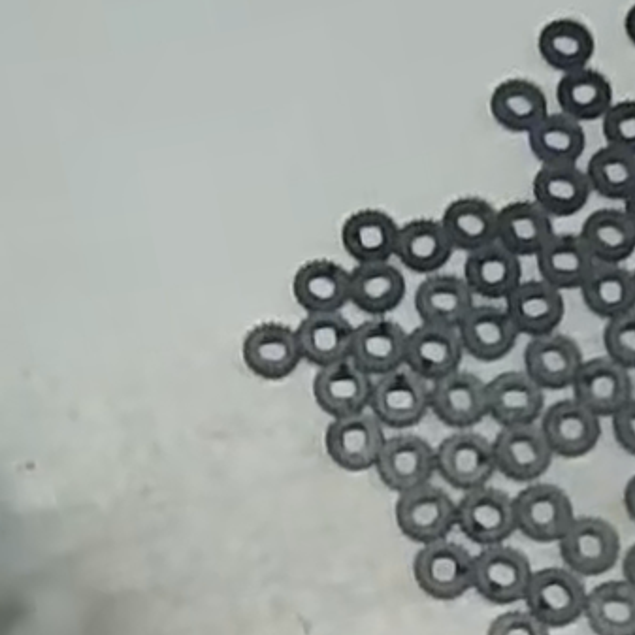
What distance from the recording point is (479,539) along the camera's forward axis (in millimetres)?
254

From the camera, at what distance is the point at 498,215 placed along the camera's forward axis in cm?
27.6

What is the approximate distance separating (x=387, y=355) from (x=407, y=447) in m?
0.018

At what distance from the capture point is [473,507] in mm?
256

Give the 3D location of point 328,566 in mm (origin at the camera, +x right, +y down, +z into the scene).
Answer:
(2, 44, 253)

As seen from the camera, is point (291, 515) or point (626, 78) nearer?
point (291, 515)

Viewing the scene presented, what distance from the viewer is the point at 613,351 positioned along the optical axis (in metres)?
0.267

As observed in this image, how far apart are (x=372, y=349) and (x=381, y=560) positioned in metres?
0.040

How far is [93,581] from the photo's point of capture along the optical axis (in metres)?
0.251

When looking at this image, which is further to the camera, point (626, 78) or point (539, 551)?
point (626, 78)

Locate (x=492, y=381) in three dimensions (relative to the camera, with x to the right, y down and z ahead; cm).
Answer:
(3.2, 1.2, 26.5)

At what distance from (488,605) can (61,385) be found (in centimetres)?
8.8

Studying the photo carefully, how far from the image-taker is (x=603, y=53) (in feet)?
0.943

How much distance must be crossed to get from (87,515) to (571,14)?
5.37 inches

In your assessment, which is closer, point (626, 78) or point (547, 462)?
point (547, 462)

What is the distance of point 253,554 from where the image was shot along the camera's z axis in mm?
254

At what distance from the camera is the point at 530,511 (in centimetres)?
25.6

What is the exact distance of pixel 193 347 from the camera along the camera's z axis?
26.7 centimetres

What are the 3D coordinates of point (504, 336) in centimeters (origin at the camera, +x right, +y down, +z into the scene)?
(3.5, 0.4, 26.7)

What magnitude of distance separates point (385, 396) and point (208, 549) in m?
0.043

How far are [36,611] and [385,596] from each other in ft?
0.217
